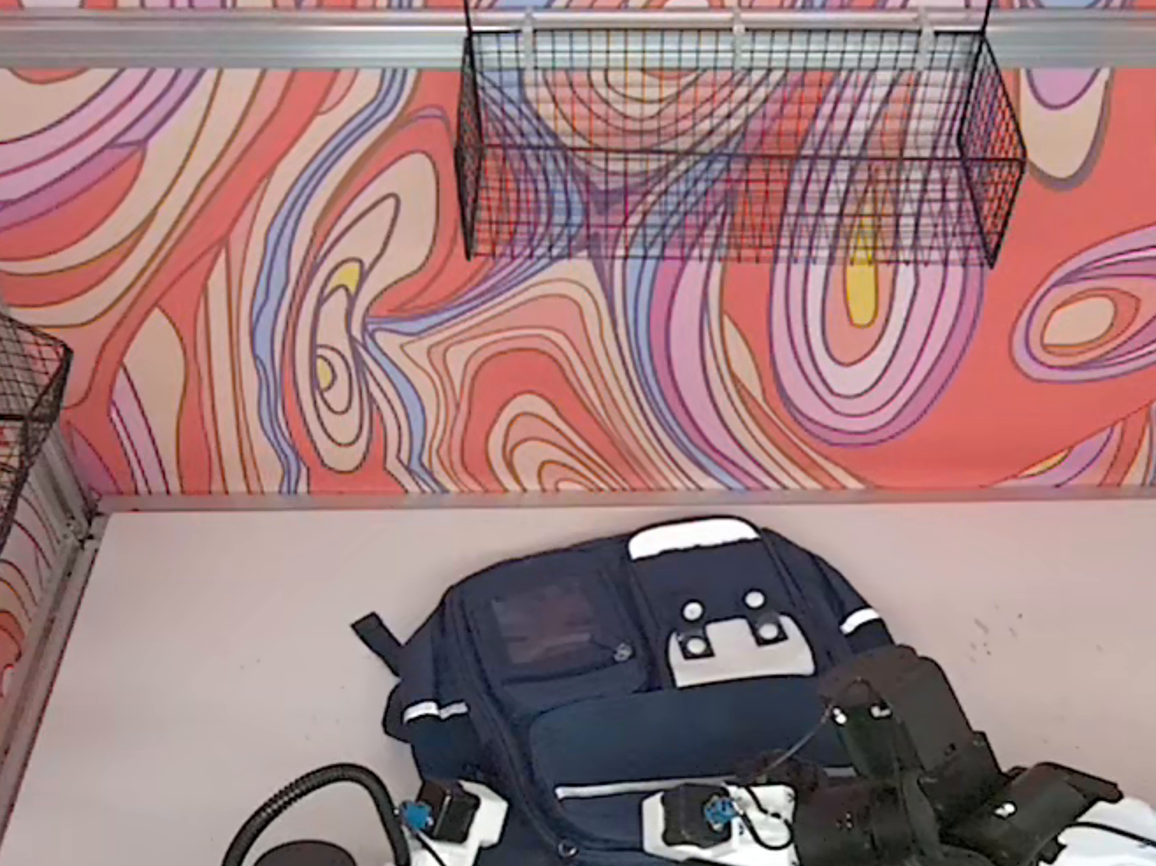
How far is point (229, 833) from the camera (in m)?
0.652
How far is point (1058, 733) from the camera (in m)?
1.070
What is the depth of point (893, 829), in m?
0.707
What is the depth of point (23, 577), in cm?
119.1
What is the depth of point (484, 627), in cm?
102.4
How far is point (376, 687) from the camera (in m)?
1.099
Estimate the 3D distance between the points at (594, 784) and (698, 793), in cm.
18.8
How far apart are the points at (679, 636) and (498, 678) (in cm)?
14.5
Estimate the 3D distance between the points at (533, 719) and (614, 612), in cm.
14.2
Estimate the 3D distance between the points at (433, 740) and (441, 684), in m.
0.054
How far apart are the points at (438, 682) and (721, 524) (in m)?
0.282
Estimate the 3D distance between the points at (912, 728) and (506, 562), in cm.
51.9
